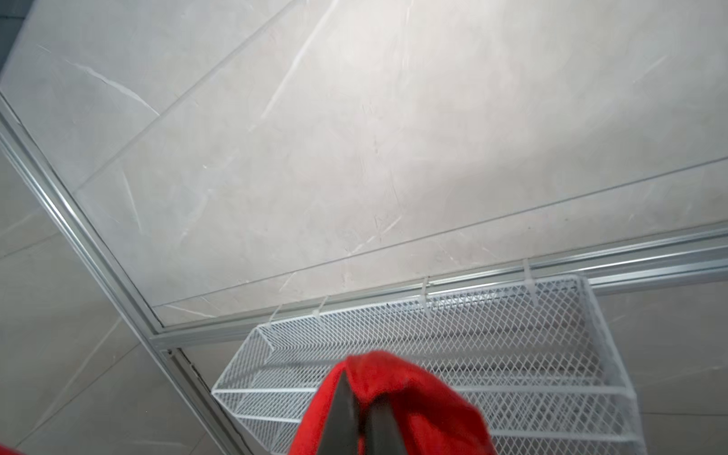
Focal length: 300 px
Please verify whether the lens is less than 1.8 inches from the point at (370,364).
no
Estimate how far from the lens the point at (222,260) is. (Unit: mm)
476 millimeters
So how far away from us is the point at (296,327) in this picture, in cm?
43.5 centimeters
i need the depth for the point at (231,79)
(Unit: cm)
33.0 centimeters
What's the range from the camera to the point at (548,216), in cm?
27.7 centimeters
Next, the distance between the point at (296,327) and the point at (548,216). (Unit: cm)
33.8 centimeters
